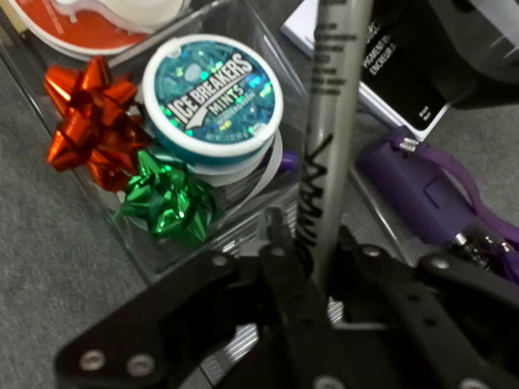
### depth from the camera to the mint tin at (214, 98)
It's about 22.2 cm away.

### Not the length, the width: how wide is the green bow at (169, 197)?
I'd estimate 4.0 cm.

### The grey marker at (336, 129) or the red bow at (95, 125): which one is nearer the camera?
Closer: the grey marker

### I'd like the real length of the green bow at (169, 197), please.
Best guess, 5.6 cm.

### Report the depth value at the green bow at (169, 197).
Around 21.5 cm.

